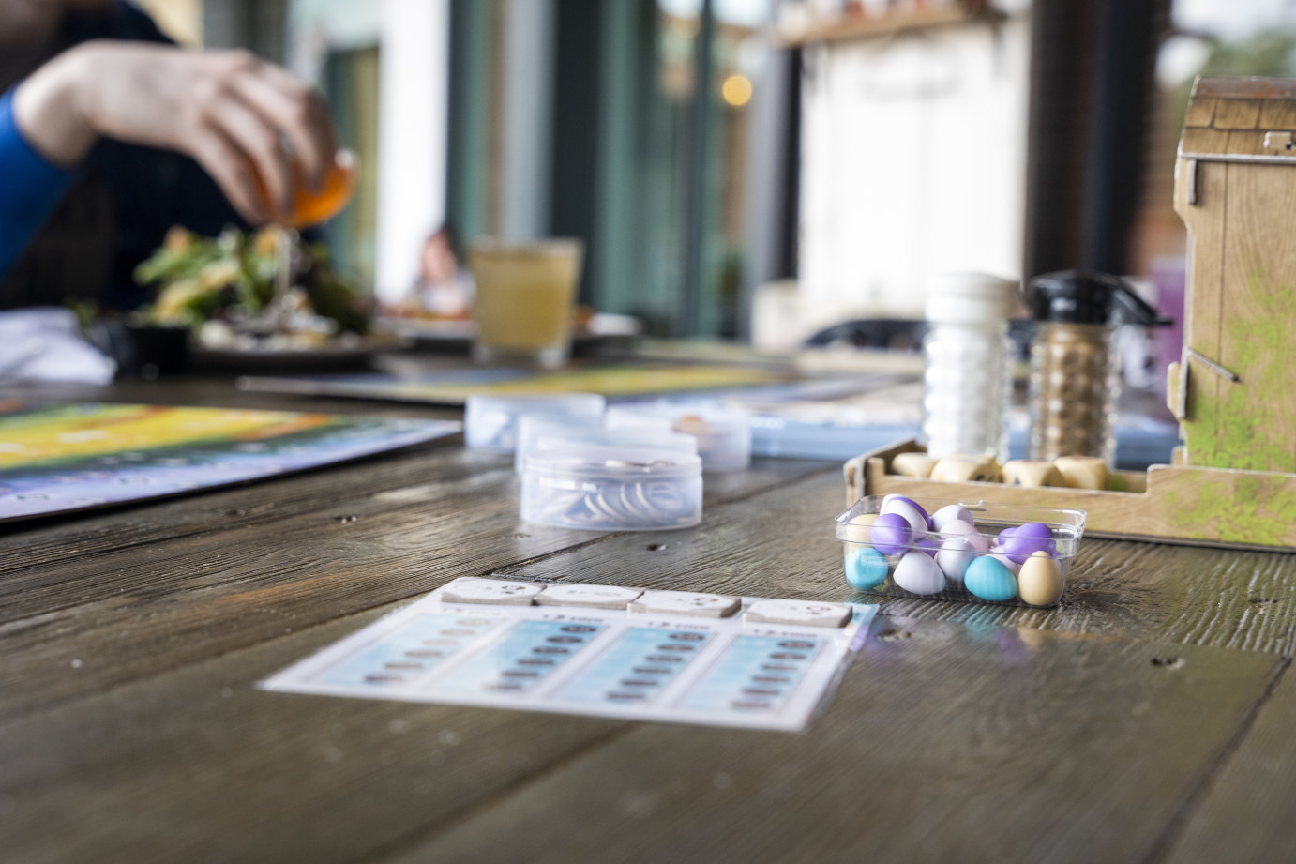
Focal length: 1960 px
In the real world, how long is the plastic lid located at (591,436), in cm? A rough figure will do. 7 centimetres
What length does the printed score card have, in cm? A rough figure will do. 17 centimetres
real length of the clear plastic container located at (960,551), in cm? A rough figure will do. 7 centimetres
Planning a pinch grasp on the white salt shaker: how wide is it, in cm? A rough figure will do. 4 centimetres
